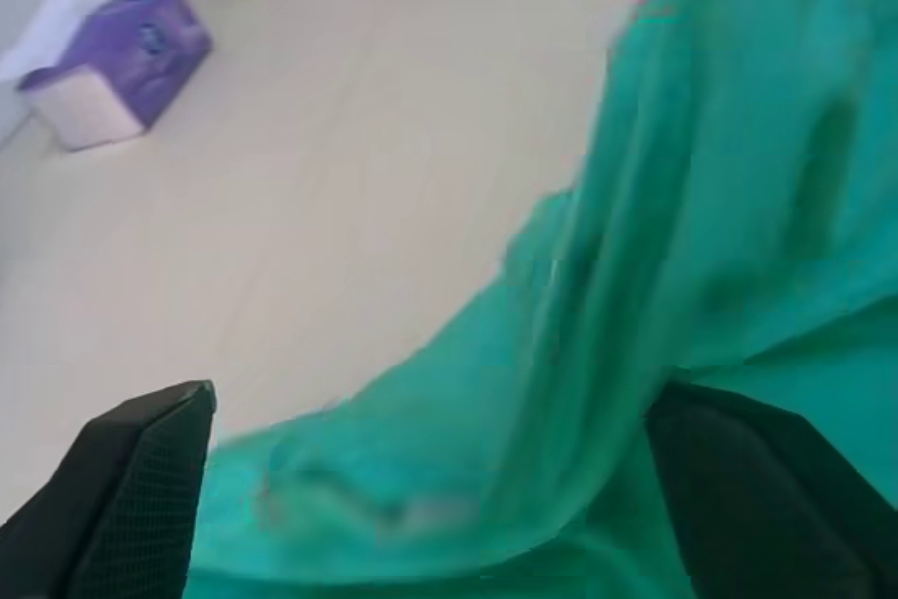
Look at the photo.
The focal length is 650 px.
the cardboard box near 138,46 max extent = 15 cm
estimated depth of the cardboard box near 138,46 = 50 cm
